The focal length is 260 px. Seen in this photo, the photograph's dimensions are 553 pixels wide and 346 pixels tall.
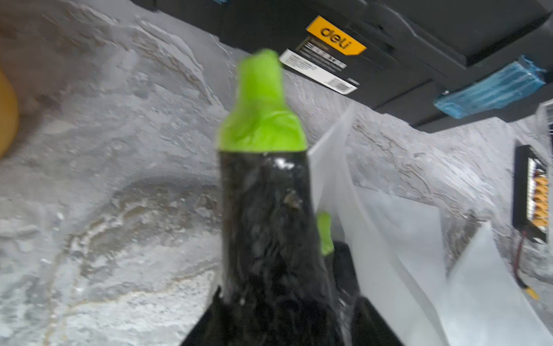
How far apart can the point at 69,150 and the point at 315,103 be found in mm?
209

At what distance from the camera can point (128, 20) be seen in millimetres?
210

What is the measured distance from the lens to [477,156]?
1.253ft

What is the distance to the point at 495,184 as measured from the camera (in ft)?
1.277

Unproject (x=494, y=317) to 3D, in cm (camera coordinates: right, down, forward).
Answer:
(29.5, 18.3, 33.1)

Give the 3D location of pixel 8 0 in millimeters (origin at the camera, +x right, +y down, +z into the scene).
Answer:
(-181, -109, 182)

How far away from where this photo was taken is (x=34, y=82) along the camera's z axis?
0.180m

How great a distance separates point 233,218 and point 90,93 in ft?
0.570

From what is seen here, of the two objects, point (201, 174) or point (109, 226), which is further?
point (201, 174)

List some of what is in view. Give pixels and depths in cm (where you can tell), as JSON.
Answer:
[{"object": "eggplant", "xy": [269, 225]}, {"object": "marble table", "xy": [70, 190], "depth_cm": 17.8}, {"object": "zip-top bag", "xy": [388, 252]}]

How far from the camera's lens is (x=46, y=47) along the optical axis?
18.6 cm

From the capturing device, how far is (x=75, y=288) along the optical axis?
171 millimetres

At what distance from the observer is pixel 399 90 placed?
0.253 m

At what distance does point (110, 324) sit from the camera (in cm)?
17.5

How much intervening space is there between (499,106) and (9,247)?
38.5 cm

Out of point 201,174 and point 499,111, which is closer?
point 201,174

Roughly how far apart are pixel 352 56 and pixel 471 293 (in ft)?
1.059
